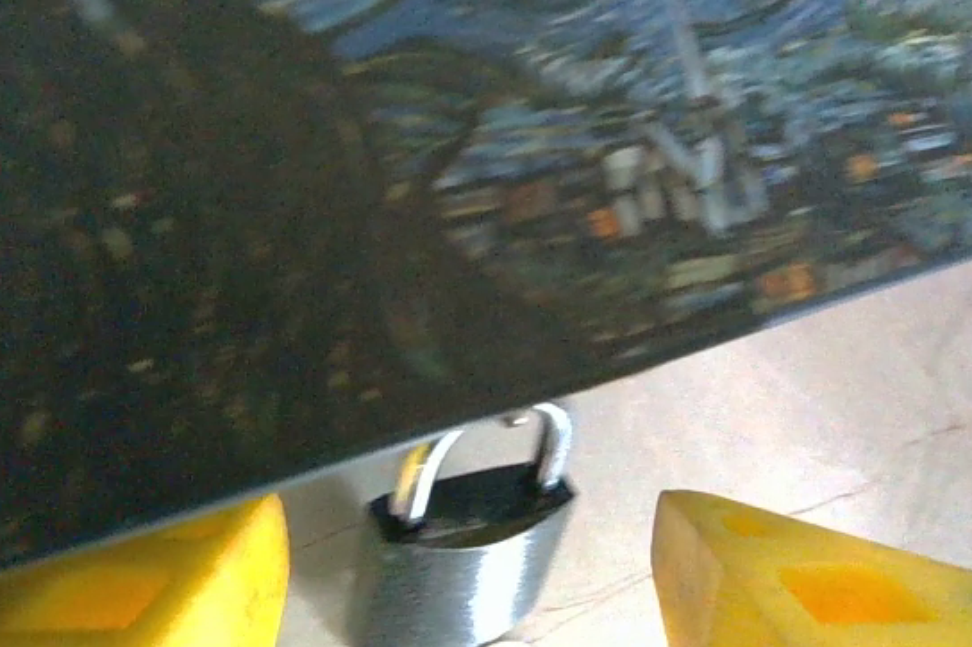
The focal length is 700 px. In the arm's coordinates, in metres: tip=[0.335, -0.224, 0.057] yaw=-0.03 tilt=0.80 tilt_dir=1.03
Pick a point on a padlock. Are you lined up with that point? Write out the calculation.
Padlock: at (447, 565)
Going straight down, the gripper lands at: (447, 526)
Error right in the image: about 0.000 m
Error up in the image: about -0.006 m
Image right, in the arm's axes = (cos(yaw), sin(yaw)) = (cos(-0.03), sin(-0.03)) = (1.000, -0.030)
Image up, in the arm's axes = (-sin(yaw), cos(yaw)) = (0.030, 1.000)
Move = error right * image right + error up * image up = 0.000 * (1.000, -0.030) + (-0.006) * (0.030, 1.000) = (0.000, -0.006) m
New position = tip + move = (0.335, -0.224) + (0.000, -0.006) = (0.335, -0.230) m
Length of the move = sqrt(0.000^2 + (-0.006)^2) = 0.006 m
Lined up (within 0.02 m)? 0.006 < 0.02, so yes
